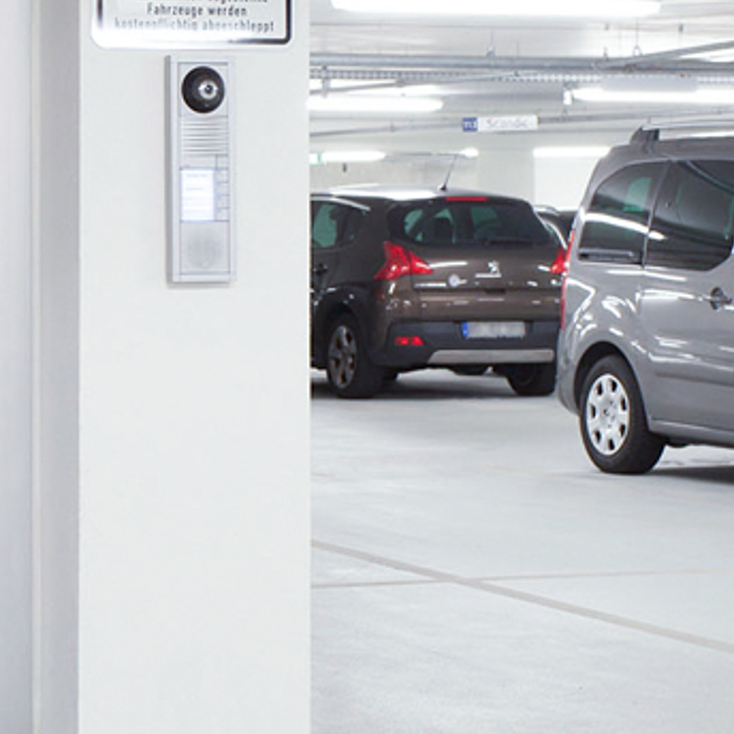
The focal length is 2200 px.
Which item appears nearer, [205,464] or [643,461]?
[205,464]

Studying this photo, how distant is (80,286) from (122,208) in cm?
17

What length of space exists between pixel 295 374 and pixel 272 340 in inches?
3.2

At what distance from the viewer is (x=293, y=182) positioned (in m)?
4.26

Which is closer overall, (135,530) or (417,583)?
(135,530)

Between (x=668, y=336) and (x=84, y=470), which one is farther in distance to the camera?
(x=668, y=336)

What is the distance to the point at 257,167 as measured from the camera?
422cm

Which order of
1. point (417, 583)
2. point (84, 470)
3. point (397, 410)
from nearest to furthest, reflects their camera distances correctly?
point (84, 470) → point (417, 583) → point (397, 410)

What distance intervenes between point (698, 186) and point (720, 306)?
68 cm

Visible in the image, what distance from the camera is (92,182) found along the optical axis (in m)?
4.10

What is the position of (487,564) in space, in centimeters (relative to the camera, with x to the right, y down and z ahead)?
(46, 75, 845)

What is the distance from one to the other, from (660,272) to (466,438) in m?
2.65

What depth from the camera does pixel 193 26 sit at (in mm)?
4149

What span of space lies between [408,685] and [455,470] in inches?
215

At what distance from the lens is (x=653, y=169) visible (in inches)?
442

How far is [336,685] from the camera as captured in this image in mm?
6178

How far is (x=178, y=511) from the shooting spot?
4222 mm

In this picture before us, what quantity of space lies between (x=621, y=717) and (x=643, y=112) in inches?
931

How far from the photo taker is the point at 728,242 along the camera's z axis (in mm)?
10570

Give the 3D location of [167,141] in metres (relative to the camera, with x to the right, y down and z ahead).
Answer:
(-0.38, -0.43, 4.15)

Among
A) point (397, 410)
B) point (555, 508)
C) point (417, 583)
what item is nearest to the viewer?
point (417, 583)

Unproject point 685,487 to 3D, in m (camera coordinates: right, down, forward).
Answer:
(1.58, 0.60, 11.09)

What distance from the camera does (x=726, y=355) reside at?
1057 cm
